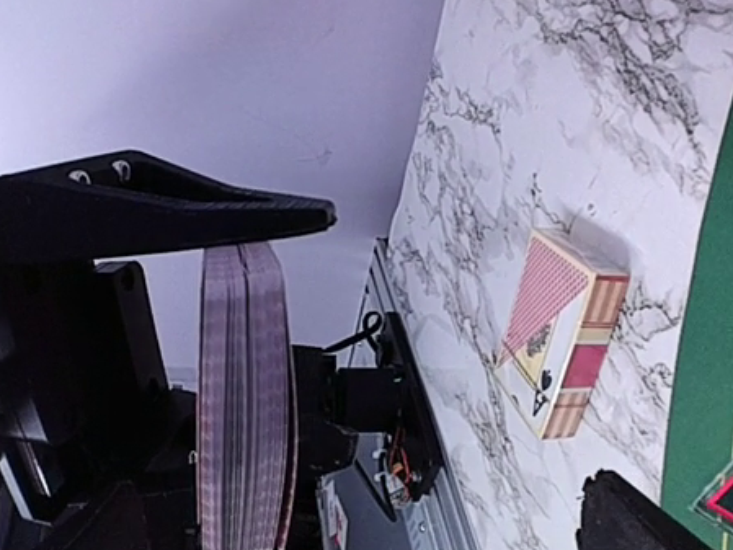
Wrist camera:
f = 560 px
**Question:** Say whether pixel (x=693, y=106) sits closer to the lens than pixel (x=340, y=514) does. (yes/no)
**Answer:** Yes

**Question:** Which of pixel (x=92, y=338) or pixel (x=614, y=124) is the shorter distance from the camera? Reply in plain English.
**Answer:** Pixel (x=92, y=338) and pixel (x=614, y=124) differ in depth, and the closer of them is pixel (x=92, y=338).

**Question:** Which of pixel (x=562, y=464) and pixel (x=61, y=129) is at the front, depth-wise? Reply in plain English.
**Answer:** Measured from the camera, the closer of pixel (x=562, y=464) and pixel (x=61, y=129) is pixel (x=562, y=464).

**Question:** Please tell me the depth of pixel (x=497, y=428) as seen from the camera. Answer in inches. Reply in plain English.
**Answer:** The depth at pixel (x=497, y=428) is 13.9 inches.

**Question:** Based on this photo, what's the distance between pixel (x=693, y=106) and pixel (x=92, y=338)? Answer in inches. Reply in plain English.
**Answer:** Measured point to point, pixel (x=693, y=106) and pixel (x=92, y=338) are 9.1 inches apart.

